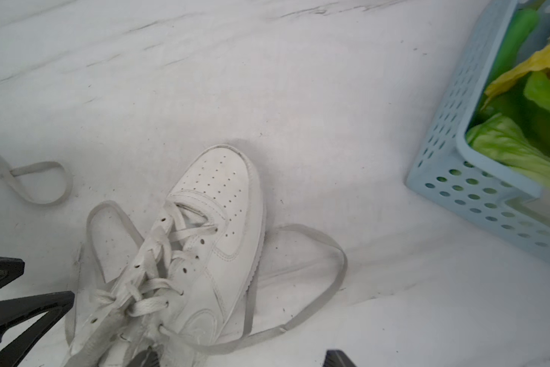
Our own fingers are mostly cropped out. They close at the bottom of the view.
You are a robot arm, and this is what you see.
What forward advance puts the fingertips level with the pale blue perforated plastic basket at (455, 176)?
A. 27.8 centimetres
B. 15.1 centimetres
B
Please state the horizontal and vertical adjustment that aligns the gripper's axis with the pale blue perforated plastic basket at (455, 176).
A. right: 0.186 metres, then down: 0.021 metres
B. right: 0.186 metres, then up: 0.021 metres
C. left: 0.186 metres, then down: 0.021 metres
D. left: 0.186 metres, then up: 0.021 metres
B
